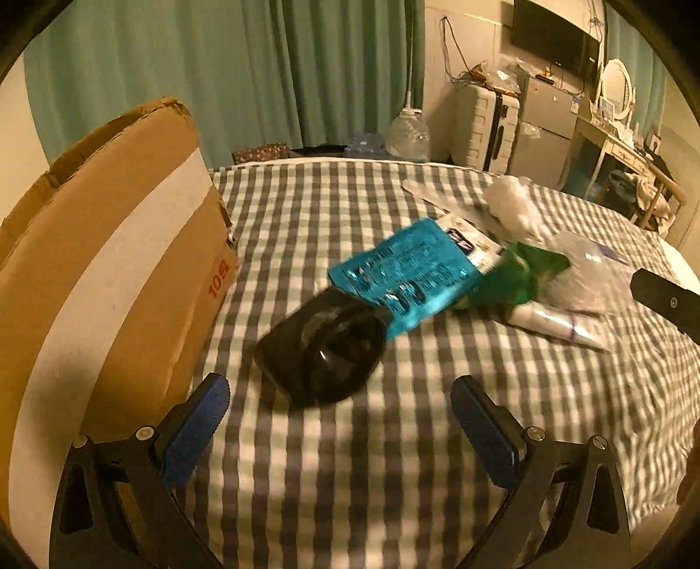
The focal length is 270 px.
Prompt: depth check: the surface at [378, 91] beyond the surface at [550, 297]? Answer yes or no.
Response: yes

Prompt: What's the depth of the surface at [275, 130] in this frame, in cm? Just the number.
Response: 140.7

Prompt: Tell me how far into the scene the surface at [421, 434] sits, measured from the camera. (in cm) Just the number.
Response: 12.8

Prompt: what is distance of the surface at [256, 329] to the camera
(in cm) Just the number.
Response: 16.9

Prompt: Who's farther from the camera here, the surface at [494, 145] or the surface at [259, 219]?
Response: surface at [494, 145]

